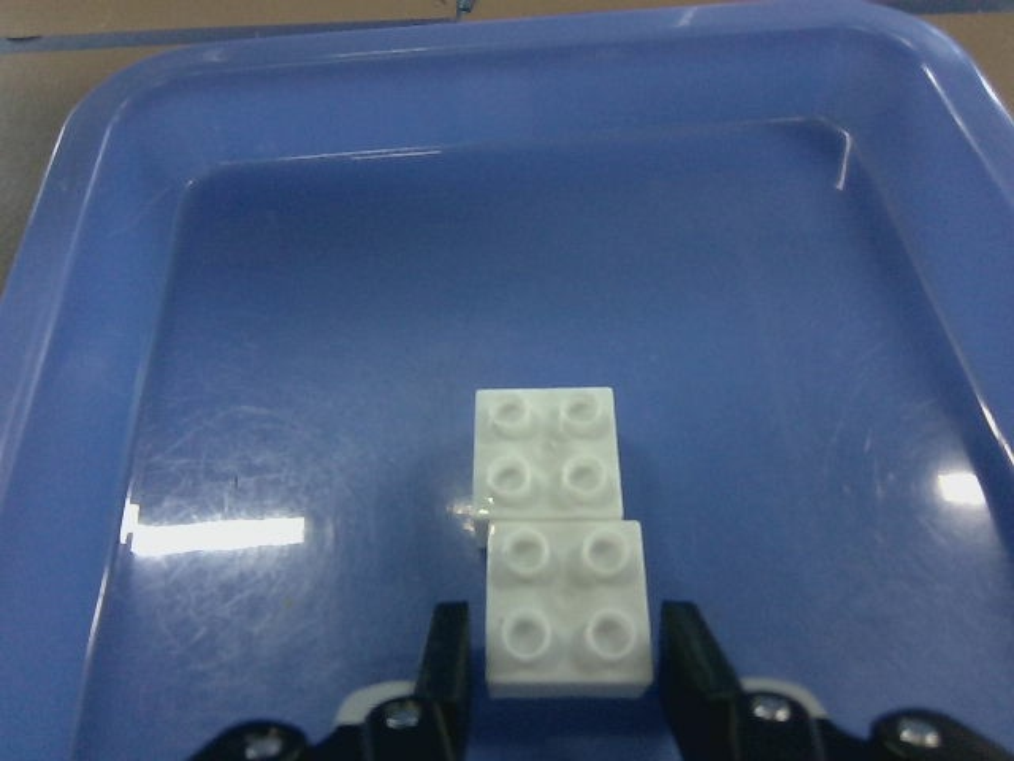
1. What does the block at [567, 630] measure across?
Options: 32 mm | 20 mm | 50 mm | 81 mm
32 mm
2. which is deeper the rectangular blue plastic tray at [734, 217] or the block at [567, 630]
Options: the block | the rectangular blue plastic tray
the rectangular blue plastic tray
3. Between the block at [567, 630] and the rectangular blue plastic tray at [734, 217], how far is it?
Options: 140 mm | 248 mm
140 mm
